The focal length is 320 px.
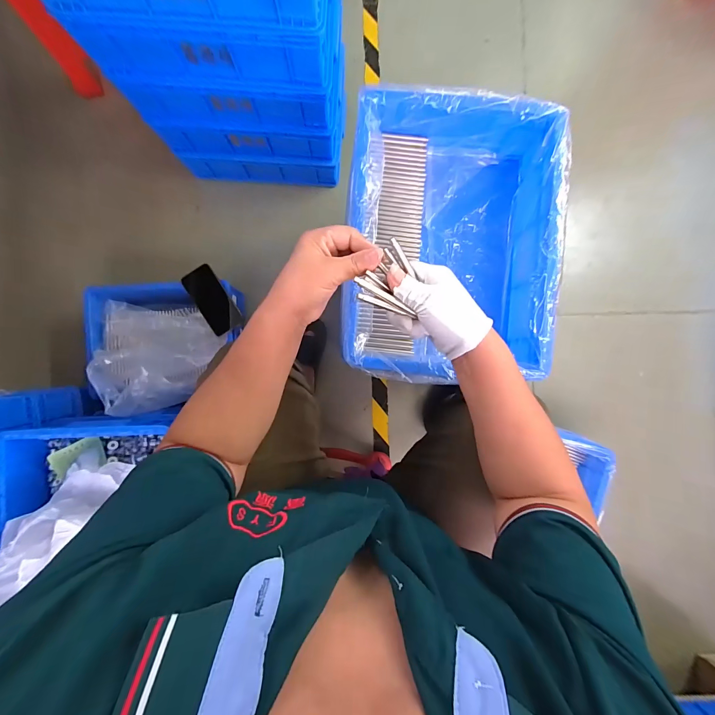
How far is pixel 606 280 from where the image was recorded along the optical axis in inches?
35.77

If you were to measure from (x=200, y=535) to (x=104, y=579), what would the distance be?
0.173ft

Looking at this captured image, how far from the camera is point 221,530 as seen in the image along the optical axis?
23.0 cm

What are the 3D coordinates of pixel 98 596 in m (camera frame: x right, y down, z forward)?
(-0.137, 0.126, 0.168)

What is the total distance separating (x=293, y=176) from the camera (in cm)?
84.7

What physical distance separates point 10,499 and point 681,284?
1600mm

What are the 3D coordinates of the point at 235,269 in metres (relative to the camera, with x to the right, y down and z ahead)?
(-0.355, -0.258, 0.932)

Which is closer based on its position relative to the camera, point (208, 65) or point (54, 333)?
point (208, 65)

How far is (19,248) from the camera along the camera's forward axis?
912 millimetres

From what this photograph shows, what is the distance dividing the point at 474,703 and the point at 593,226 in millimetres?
1071

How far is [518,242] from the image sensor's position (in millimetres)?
545

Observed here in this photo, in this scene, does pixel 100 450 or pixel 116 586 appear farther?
pixel 100 450

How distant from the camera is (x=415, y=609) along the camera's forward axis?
19.3 cm

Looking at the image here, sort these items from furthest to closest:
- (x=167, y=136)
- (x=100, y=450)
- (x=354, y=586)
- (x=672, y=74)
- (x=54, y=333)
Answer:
(x=672, y=74) > (x=54, y=333) > (x=167, y=136) > (x=100, y=450) > (x=354, y=586)

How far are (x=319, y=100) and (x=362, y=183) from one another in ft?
0.95

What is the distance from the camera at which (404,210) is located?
535mm

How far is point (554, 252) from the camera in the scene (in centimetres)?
46.2

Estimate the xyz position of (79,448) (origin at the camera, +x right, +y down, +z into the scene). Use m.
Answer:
(-0.514, 0.169, 0.591)

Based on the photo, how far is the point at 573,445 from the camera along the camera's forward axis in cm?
79.7

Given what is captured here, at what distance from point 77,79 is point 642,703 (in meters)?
1.40

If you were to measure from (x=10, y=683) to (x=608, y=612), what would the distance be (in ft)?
1.13

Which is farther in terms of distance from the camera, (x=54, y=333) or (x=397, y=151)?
(x=54, y=333)

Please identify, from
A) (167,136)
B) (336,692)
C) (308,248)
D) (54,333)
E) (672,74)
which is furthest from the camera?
(672,74)
